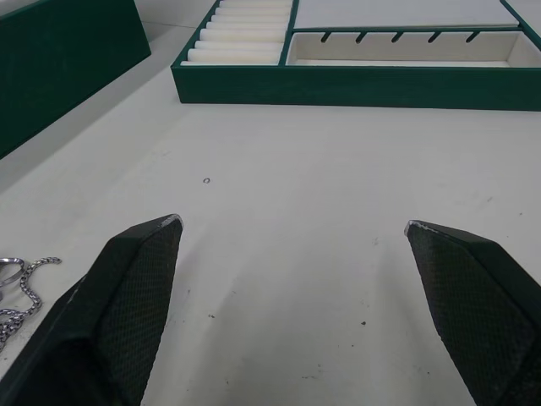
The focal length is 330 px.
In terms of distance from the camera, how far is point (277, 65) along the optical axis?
0.602 ft

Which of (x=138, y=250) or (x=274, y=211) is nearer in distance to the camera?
(x=138, y=250)

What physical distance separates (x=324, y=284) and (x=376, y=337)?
0.024 m

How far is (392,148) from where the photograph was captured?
0.165 metres

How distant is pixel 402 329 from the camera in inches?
4.17

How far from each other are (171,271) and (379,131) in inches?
5.17

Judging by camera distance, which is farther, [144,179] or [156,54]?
[156,54]

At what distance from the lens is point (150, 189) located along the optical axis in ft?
0.510

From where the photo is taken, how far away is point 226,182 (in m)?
0.154

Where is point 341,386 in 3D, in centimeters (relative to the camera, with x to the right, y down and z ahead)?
(2.1, 5.3, 9.7)

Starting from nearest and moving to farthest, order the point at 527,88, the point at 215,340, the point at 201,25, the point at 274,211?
the point at 215,340, the point at 274,211, the point at 527,88, the point at 201,25

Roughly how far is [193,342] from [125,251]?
0.166ft

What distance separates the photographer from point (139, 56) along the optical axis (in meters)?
0.246

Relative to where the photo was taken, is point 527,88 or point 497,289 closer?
point 497,289

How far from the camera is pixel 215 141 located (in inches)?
6.94

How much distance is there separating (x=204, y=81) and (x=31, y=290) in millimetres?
136

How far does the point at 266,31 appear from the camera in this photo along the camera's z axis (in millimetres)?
225

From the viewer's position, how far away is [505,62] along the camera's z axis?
212mm

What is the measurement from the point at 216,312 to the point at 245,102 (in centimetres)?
13.1

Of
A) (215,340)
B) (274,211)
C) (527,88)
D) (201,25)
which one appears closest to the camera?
(215,340)

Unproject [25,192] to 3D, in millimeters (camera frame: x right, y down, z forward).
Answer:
(-119, -6, 160)

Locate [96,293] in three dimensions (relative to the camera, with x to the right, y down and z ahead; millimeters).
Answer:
(-32, 16, 61)

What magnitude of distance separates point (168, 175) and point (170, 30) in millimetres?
189
